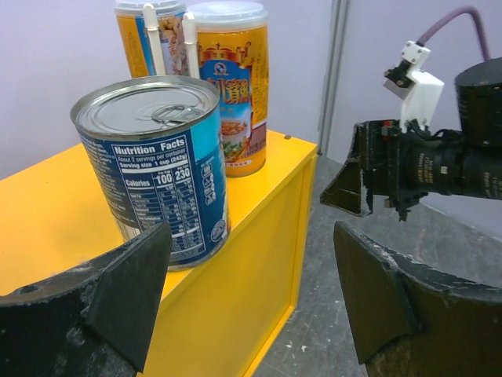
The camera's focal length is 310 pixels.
When the tin near (169, 11) is dragged toward the photo's centre, which side of it leads, right or left?
right
Which direction, right or left, would a camera pan that heads toward the tin near (169, 11)?
left
